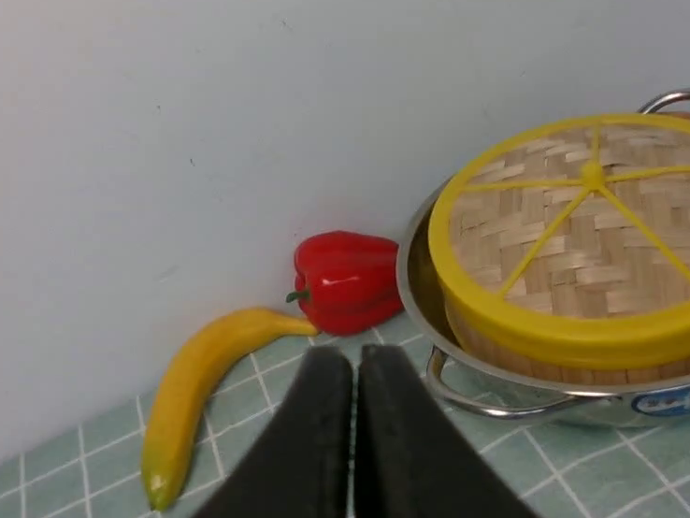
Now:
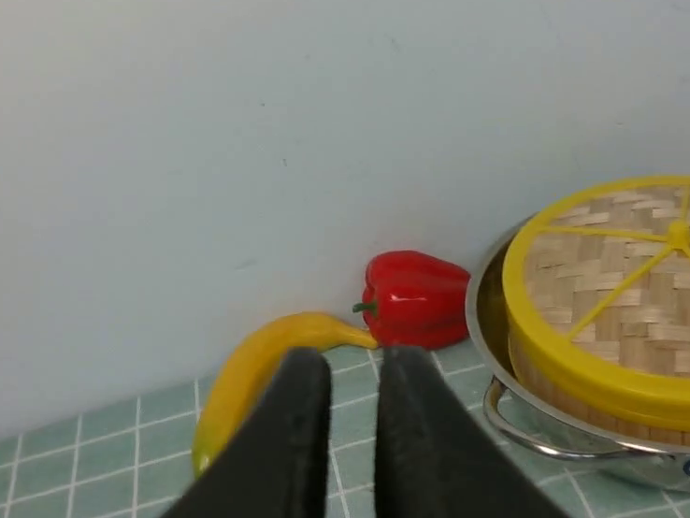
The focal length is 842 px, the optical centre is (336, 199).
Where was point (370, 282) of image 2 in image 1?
[300, 269]
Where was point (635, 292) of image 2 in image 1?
[558, 239]
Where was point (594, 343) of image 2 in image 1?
[526, 297]
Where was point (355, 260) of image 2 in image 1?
[281, 250]
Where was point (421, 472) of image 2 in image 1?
on the gripper
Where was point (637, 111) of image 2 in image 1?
[538, 57]
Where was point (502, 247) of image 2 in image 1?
[425, 214]
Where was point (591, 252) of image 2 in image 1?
[511, 206]
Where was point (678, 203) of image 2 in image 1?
[589, 144]
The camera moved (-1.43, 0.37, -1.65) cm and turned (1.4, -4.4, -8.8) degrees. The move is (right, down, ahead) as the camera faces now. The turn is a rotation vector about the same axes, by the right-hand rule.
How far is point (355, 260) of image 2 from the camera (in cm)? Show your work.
Match in image 1: (281, 250)
Lens distortion: small
Corrected for the turn = (281, 250) rotated by (-1.4, 4.4, 8.8) degrees = (337, 266)
Shift in x = 337 − 355 = -18 px
Pixels from centre = 337 − 336 = 1 px
Depth = (focal length × move right − pixels from centre × move ahead) ÷ shift = (842 × (-1.43) − 1 × (-1.65)) ÷ (-18) = (-1204.06 − (-1.65)) ÷ (-18) = -1202.41 ÷ (-18) = 66.8 cm
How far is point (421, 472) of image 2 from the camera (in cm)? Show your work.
Match in image 1: it moves with the camera, so can't triangulate
Depth ≈ 8.3 cm
